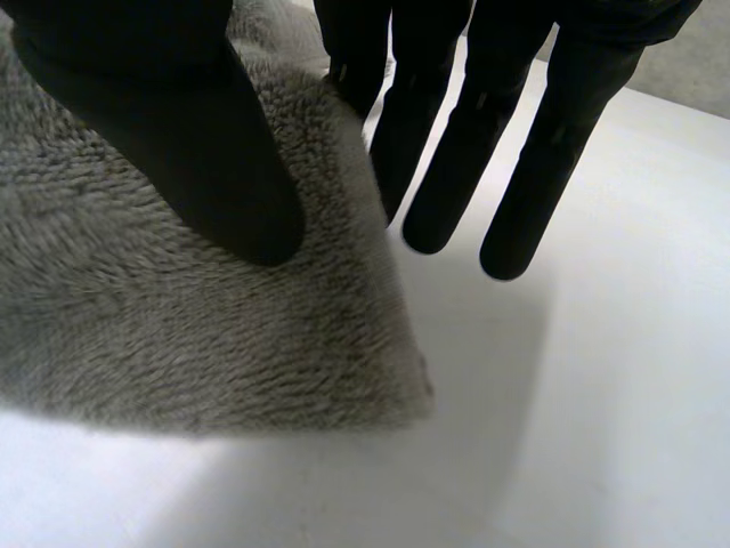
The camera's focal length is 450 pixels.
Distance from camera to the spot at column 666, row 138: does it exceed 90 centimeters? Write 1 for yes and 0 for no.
0

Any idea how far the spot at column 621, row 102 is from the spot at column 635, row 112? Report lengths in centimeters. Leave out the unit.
2.4

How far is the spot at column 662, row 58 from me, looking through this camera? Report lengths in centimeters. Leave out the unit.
47.4

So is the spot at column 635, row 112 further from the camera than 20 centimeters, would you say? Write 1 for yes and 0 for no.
1

